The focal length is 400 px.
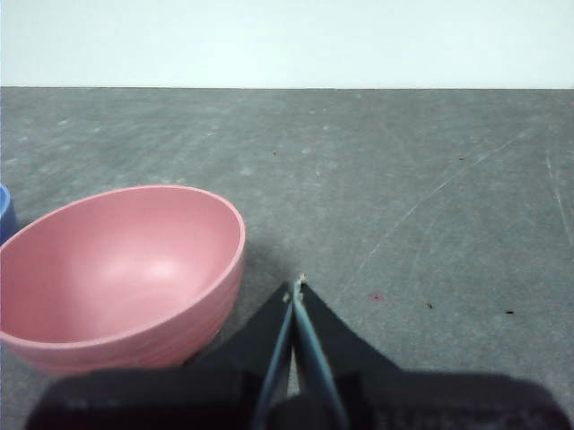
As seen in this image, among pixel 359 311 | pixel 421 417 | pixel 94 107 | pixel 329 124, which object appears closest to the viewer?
pixel 421 417

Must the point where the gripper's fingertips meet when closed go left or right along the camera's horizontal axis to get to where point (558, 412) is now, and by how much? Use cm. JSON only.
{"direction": "right", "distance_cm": 3.5}

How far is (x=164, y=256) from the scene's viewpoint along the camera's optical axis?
31.3 centimetres

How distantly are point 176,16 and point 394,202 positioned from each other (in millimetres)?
562

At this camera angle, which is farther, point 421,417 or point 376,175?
point 376,175

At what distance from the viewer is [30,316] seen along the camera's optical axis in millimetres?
242

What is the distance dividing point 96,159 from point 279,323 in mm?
503

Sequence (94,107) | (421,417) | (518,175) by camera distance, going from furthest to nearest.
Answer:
(94,107) → (518,175) → (421,417)

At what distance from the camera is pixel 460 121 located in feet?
1.900

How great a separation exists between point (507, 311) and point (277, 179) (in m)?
0.264

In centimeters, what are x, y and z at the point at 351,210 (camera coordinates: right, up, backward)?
(5.6, 0.4, -39.7)

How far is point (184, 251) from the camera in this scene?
0.310 metres

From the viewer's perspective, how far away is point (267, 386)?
0.266 ft

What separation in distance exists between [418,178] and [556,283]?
179mm

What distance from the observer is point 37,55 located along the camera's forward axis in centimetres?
80.6

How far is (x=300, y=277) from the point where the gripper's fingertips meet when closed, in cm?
15.5

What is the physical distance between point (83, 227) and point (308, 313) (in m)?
0.243

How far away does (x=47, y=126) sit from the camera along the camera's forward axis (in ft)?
2.065

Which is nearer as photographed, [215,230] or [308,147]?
[215,230]

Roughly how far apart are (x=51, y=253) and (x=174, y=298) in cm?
8.7

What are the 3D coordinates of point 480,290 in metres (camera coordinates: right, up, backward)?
(0.136, -0.057, -0.298)

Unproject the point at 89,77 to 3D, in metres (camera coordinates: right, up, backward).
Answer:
(-0.411, 0.274, -0.815)

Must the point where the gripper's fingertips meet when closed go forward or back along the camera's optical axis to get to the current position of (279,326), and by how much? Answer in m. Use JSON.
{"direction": "back", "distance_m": 0.036}

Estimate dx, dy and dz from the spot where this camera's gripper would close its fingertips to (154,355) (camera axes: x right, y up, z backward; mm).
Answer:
(-68, -44, -66)

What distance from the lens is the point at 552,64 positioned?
0.671m

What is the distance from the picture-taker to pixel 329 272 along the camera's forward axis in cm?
32.3

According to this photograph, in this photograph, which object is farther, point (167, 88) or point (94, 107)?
point (167, 88)
